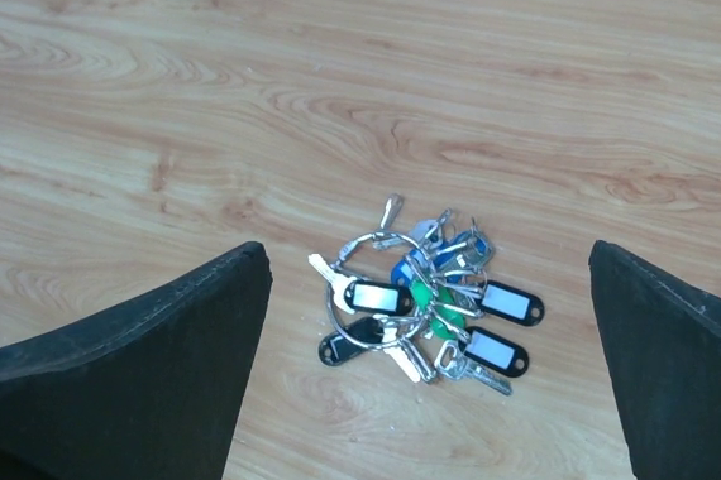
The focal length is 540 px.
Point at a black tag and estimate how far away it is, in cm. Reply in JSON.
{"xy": [496, 351], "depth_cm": 35.6}
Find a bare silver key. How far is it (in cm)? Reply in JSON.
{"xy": [456, 366], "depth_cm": 36.0}
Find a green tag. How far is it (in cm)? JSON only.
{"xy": [421, 293], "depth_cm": 37.5}
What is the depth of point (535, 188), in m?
0.393
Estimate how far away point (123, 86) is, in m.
0.502
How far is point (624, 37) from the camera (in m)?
0.422
